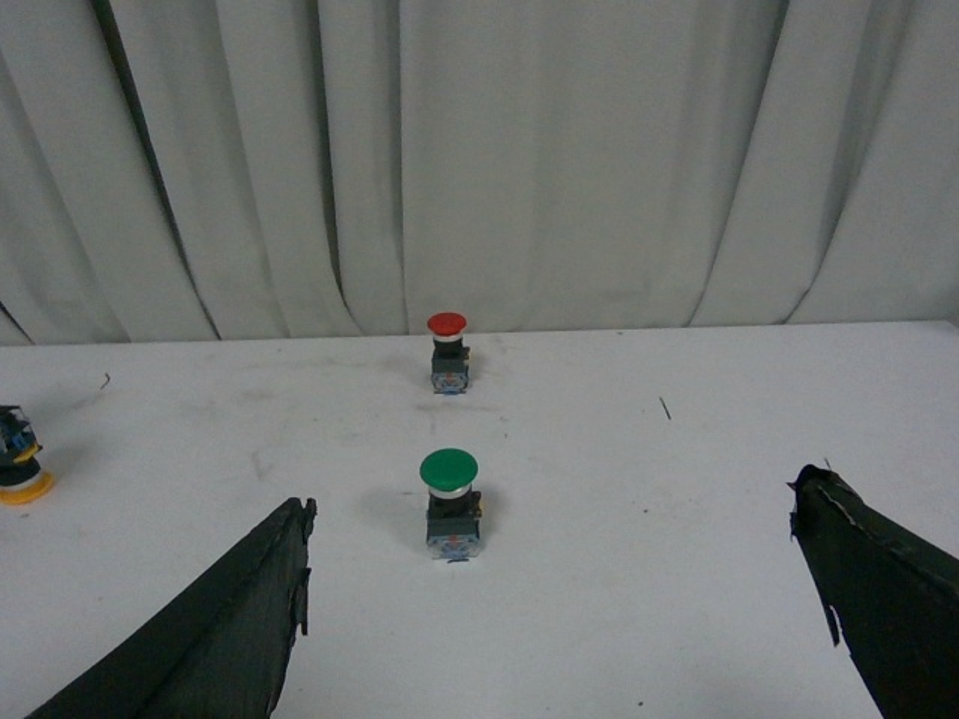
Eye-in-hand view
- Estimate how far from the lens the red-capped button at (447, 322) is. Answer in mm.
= 573
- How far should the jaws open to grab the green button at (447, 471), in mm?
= 37
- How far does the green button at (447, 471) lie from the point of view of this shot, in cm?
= 38.6
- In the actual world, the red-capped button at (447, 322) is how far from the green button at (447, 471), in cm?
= 21.7
